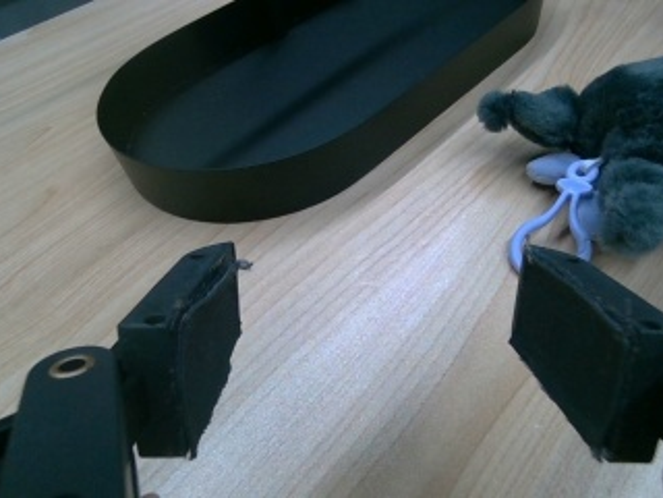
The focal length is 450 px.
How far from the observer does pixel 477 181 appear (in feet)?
0.67

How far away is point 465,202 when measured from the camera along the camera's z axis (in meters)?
0.20

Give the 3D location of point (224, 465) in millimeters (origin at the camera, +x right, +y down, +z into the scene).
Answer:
(-33, 66, 137)

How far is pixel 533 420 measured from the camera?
135 millimetres

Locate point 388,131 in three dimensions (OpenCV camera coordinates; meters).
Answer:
(0.026, -0.055, 0.209)

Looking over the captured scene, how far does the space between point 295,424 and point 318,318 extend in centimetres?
3.9

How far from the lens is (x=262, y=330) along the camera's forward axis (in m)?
0.17

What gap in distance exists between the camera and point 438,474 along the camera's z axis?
0.421ft

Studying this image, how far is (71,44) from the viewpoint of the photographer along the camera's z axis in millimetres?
357

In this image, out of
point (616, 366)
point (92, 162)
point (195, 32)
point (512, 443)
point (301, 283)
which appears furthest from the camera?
point (195, 32)

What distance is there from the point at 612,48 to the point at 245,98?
216mm

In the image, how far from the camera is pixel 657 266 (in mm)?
163

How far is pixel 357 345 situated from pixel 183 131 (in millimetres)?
164

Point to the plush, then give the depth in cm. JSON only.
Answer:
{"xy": [659, 133], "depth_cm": 15.0}

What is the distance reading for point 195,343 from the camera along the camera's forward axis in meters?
0.08

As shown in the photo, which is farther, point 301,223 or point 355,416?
point 301,223

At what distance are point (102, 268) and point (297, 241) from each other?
8.6 cm

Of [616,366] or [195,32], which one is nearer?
[616,366]
